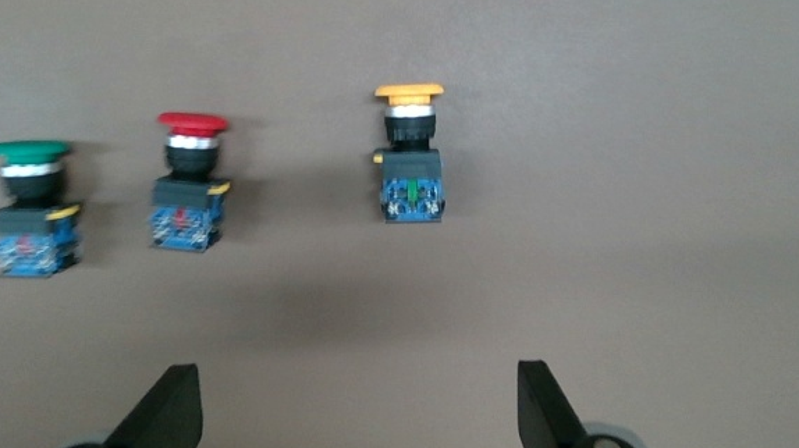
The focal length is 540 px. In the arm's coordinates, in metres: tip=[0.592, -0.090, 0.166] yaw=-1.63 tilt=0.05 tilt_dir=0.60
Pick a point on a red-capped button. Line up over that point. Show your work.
Red-capped button: at (185, 124)
Going straight down, the gripper lands at: (383, 250)
Gap right in the image ~ -0.110 m
Gap up in the image ~ 0.080 m
Image right, in the arm's axes = (cos(yaw), sin(yaw)) = (cos(-1.63), sin(-1.63)) = (-0.059, -0.998)
Image up, in the arm's axes = (-sin(yaw), cos(yaw)) = (0.998, -0.059)
Move = gap right * image right + gap up * image up = -0.110 * (-0.059, -0.998) + 0.080 * (0.998, -0.059) = (0.086, 0.105) m
Target = tip + move = (0.592, -0.090) + (0.086, 0.105) = (0.678, 0.015) m
Length of the move = sqrt(0.086**2 + 0.105**2) = 0.136 m
Lined up before the move (within 0.02 m)? 0.136 >= 0.02, so no
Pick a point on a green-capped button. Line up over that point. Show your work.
Green-capped button: at (18, 152)
Going straight down, the gripper lands at: (383, 250)
Gap right in the image ~ -0.206 m
Gap up in the image ~ 0.066 m
Image right, in the arm's axes = (cos(yaw), sin(yaw)) = (cos(-1.63), sin(-1.63)) = (-0.059, -0.998)
Image up, in the arm's axes = (-sin(yaw), cos(yaw)) = (0.998, -0.059)
Move = gap right * image right + gap up * image up = -0.206 * (-0.059, -0.998) + 0.066 * (0.998, -0.059) = (0.078, 0.202) m
Target = tip + move = (0.592, -0.090) + (0.078, 0.202) = (0.670, 0.112) m
Length of the move = sqrt(0.078**2 + 0.202**2) = 0.217 m
Lined up before the move (within 0.02 m)? 0.217 >= 0.02, so no
